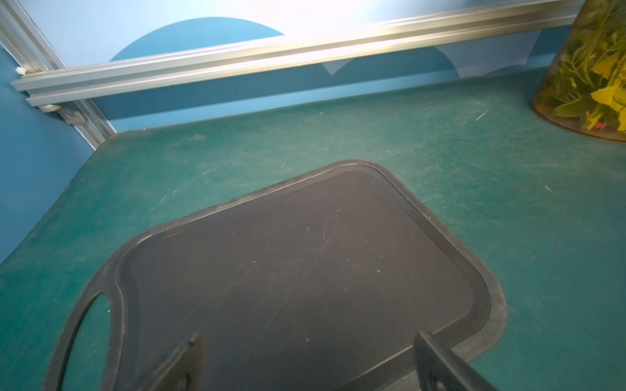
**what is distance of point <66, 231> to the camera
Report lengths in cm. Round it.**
23 centimeters

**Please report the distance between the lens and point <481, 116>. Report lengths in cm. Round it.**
29 centimeters

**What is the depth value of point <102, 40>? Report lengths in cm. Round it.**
31 centimeters

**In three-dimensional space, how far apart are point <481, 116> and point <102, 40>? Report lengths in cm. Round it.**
53 centimeters

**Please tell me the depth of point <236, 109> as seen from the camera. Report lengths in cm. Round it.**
38 centimeters

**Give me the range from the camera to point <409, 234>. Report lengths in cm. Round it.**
19 centimeters

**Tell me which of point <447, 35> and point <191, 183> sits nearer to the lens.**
point <191, 183>

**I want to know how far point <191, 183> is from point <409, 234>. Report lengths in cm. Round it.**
24 centimeters

